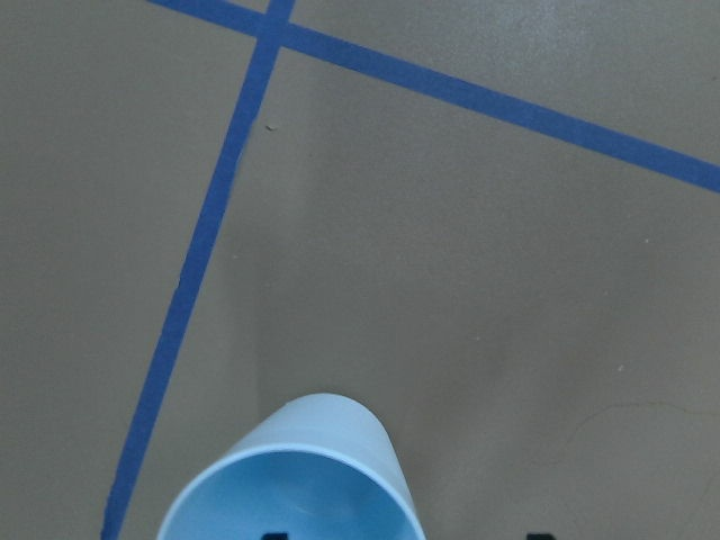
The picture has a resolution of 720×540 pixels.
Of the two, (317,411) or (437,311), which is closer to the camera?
(317,411)

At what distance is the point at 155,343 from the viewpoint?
8.75 inches

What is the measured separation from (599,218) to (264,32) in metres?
0.156

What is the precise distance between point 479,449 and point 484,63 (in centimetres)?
15.9

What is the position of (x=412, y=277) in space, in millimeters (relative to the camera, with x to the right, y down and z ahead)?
(22, 4, 216)

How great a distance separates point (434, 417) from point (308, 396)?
0.054 meters

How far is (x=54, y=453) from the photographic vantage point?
0.228 metres

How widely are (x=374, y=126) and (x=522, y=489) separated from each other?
0.165 meters

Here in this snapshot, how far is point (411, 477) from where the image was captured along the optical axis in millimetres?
221

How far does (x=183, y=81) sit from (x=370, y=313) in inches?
4.87

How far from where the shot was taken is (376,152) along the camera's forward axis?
213mm

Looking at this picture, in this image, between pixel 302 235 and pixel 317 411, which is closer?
pixel 317 411

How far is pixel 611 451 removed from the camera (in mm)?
217

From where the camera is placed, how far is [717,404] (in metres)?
0.213

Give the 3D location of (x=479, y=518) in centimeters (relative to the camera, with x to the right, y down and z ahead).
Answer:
(5.1, 10.7, 22.1)

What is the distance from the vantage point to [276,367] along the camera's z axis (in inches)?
8.69

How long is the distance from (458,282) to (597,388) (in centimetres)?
7.3

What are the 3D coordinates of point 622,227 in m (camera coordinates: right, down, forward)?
(0.106, -0.016, 0.211)

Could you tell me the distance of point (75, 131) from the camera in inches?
8.60

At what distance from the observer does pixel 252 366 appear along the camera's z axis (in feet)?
0.726

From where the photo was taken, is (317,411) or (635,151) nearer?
(317,411)
